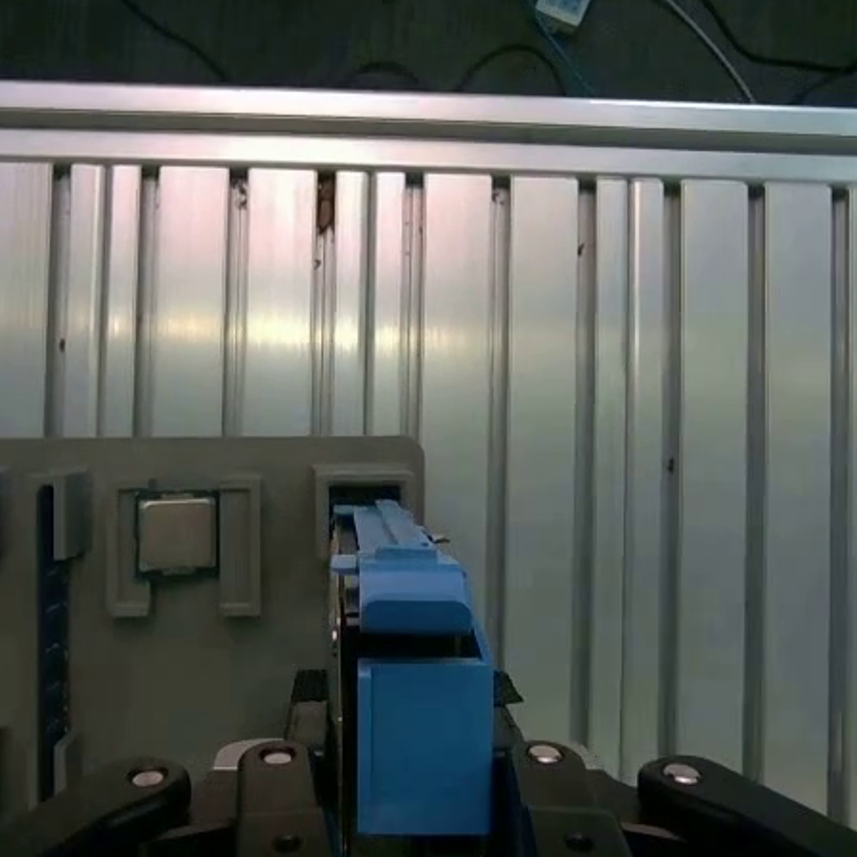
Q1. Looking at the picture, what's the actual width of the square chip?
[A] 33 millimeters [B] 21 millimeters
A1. A

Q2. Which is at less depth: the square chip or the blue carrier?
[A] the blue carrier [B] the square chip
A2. A

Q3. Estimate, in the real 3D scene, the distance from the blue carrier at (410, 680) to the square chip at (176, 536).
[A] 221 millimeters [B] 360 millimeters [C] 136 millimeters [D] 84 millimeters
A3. A

